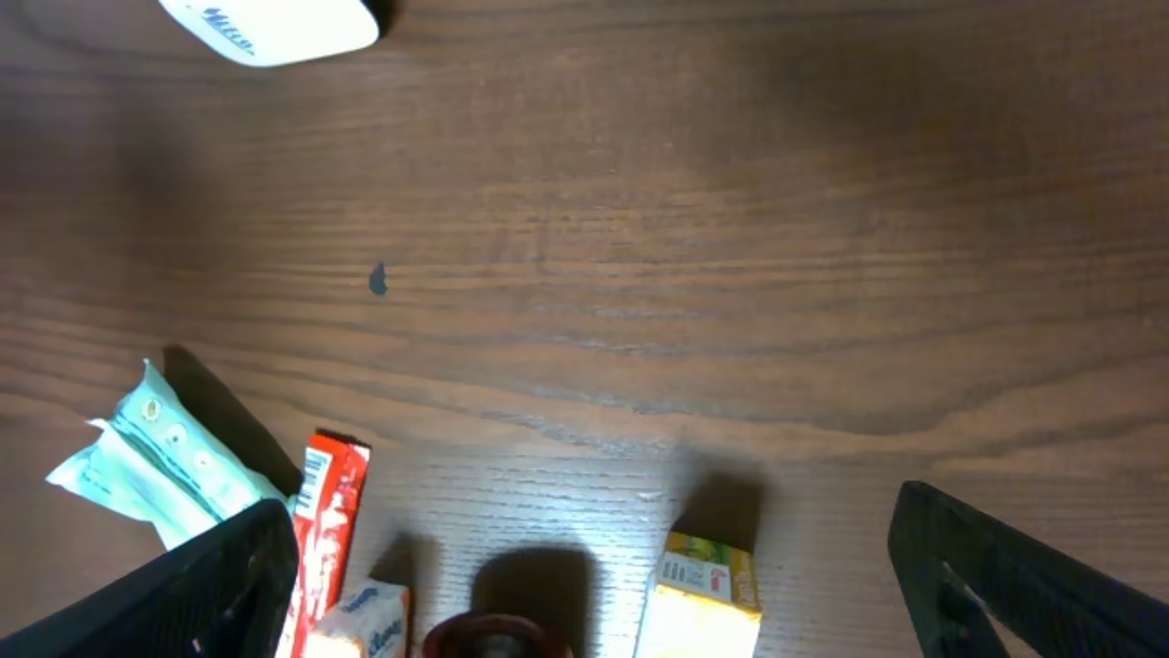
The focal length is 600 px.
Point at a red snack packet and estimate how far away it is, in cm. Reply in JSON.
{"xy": [335, 457], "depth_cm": 29.8}
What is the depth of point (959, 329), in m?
0.239
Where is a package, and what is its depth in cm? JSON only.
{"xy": [704, 615], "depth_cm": 20.8}
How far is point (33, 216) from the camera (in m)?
0.346
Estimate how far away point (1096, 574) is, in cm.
6.4
